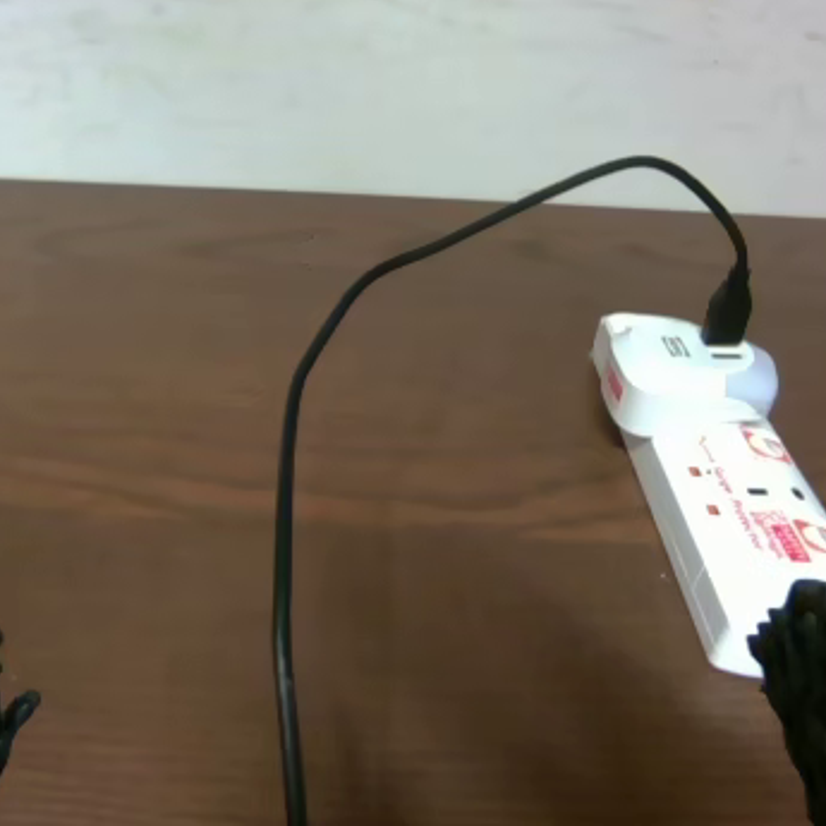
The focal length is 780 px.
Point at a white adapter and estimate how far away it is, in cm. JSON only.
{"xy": [743, 523], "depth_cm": 28.4}
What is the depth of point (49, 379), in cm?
39.7
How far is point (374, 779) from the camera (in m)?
0.234
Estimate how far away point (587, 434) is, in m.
0.371
